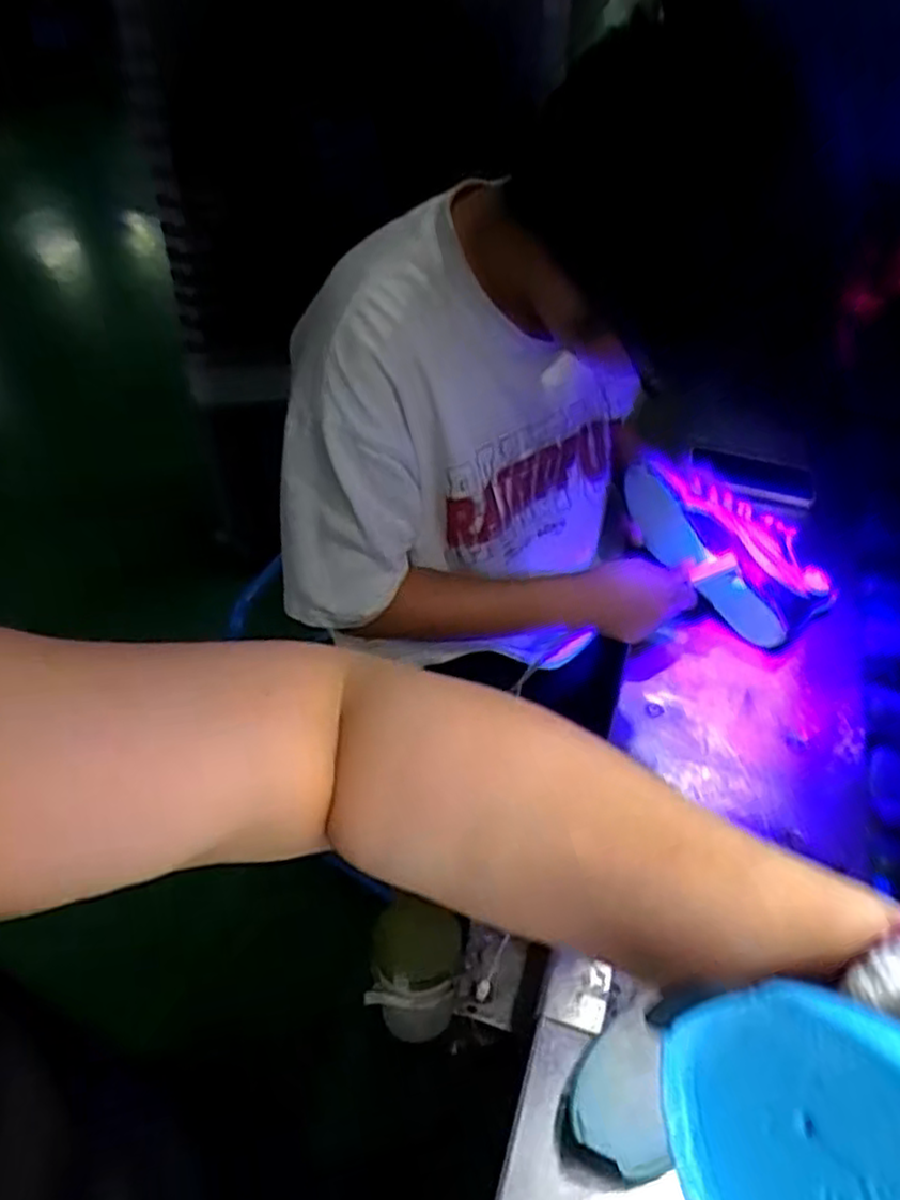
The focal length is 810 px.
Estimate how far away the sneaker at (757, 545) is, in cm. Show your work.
Edge pixels: (633, 459), (810, 621)
Real size across the line of sight ~ 25.4 cm
Size in the image = sqrt((810 - 633)**2 + (621 - 459)**2) = 240 px
Depth = focal length * real size / size in the image = 810 * 25.4 / 240 = 85.7 cm
